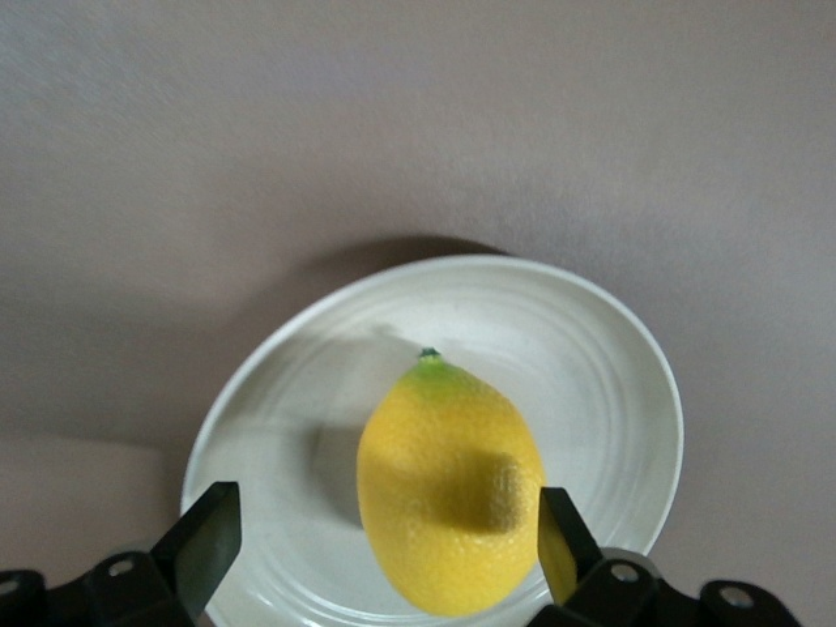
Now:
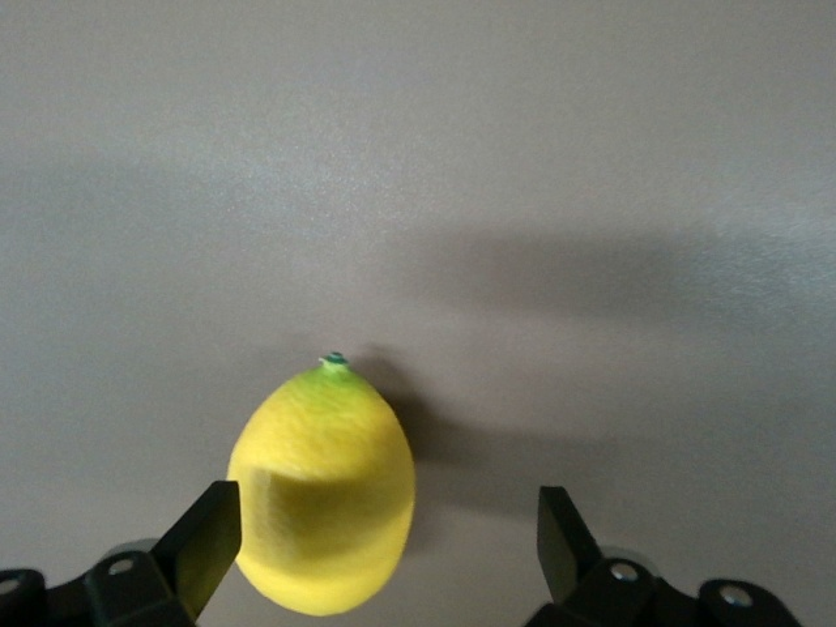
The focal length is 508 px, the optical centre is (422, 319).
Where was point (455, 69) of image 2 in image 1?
out of view
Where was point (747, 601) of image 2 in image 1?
on the gripper
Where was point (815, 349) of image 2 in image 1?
out of view
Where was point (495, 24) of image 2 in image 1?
out of view
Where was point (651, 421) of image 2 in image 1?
out of view
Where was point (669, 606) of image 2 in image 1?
on the gripper
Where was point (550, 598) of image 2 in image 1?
on the gripper
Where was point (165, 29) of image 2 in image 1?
out of view
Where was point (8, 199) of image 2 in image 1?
out of view
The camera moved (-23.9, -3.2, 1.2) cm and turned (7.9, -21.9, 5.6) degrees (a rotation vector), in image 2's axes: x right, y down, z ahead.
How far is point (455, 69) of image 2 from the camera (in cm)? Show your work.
In image 1: out of view, so can't triangulate
Estimated depth: about 18.0 cm
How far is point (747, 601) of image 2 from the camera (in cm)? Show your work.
In image 1: it moves with the camera, so can't triangulate
Estimated depth: about 9.3 cm
